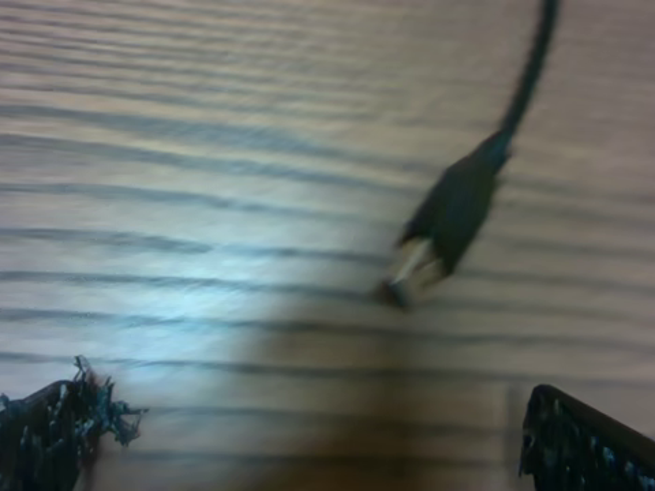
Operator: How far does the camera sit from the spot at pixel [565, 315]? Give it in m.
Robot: 0.111 m
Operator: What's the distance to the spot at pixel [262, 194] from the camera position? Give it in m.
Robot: 0.110 m
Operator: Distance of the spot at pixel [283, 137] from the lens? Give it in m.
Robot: 0.114 m
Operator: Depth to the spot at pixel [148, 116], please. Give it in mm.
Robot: 112 mm
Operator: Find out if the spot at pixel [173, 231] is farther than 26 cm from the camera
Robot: no
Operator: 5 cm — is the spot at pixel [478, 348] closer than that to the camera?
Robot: no
